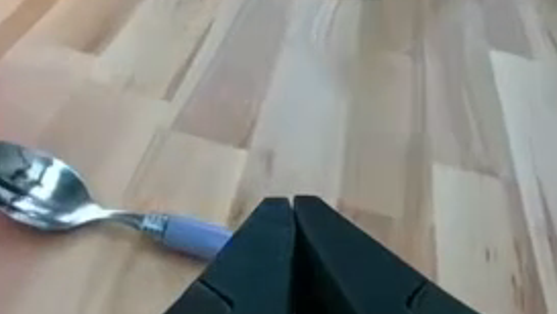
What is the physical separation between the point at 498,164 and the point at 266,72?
13.1 centimetres

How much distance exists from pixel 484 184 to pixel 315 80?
0.105 m

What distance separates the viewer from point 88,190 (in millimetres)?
267

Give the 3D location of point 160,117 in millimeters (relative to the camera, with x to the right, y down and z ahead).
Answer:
(-57, -19, 314)

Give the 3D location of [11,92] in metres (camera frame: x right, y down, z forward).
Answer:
(-0.127, -0.030, 0.304)

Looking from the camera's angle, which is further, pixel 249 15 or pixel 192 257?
pixel 249 15

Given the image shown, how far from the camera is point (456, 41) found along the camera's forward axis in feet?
1.459

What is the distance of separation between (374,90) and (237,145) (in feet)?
0.334

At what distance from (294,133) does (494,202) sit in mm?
99

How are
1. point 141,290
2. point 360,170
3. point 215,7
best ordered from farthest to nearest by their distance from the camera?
1. point 215,7
2. point 360,170
3. point 141,290

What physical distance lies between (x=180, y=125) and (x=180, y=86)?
33 mm

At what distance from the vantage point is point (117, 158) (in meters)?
0.286

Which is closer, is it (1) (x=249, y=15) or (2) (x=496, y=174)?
(2) (x=496, y=174)

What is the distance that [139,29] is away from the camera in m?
0.373

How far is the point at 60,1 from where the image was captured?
0.379 metres

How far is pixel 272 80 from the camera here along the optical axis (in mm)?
360

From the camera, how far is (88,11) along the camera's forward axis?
0.378 m

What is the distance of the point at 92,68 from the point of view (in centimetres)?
33.4

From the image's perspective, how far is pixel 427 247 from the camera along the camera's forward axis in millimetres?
285

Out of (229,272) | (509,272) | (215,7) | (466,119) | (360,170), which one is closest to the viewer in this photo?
(229,272)

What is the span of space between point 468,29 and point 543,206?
0.587 feet

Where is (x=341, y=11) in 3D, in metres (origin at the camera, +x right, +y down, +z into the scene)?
(0.042, -0.099, 0.447)
